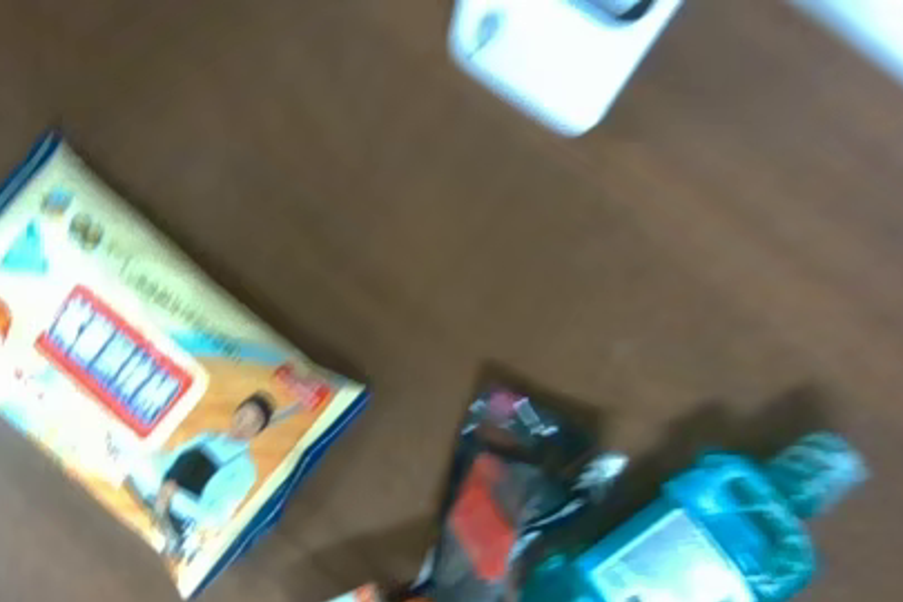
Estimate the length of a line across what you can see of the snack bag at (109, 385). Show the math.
True span ≈ 12.0 cm
Edges: (52, 451), (205, 276)
Span in the image = sqrt((205 - 52)^2 + (451 - 276)^2) = 232 px
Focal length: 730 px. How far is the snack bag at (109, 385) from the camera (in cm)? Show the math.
Depth = focal length * true span / span in the image = 730 * 12.0 / 232 = 37.8 cm
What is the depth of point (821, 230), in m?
0.381
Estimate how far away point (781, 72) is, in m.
0.387
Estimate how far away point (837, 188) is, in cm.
38.2
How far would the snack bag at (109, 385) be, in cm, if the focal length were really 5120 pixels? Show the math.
Depth = focal length * true span / span in the image = 5120 * 12.0 / 232 = 264.8 cm
